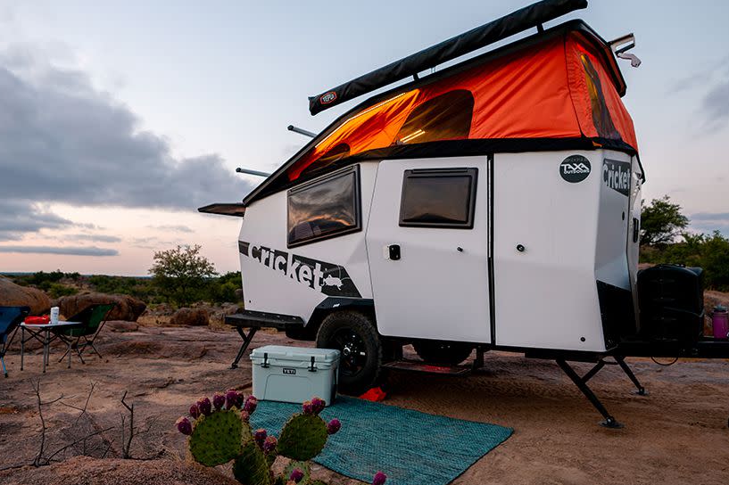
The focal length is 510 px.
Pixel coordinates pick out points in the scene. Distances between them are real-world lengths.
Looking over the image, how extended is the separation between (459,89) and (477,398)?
11.9ft

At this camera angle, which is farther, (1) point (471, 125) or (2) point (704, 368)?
(2) point (704, 368)

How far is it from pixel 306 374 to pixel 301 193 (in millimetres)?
2328

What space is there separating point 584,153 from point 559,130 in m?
0.32

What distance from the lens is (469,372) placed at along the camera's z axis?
18.0 ft

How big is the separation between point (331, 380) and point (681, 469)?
3.29 metres

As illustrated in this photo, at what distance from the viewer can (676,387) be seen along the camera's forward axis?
7157 millimetres

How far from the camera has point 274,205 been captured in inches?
279

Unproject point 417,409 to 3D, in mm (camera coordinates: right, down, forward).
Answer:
(566, 1845, 5670)

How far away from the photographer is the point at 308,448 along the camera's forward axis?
8.26 feet

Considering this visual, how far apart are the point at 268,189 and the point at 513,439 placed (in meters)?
4.45

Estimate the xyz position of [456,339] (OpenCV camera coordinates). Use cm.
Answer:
(93, 99, 530)

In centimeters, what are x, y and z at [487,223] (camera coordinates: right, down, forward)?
(119, -19, 509)

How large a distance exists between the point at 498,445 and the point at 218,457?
295 centimetres

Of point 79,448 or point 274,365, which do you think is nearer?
point 79,448

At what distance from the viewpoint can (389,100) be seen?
6061 millimetres

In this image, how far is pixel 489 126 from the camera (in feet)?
17.1

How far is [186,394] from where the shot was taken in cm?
605

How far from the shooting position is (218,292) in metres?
24.3

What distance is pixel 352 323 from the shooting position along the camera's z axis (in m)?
5.98

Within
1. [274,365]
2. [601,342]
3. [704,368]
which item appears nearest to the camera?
[601,342]

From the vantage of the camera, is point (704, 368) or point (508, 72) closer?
point (508, 72)

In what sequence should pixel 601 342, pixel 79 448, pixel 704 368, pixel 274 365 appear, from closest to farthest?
pixel 79 448 < pixel 601 342 < pixel 274 365 < pixel 704 368
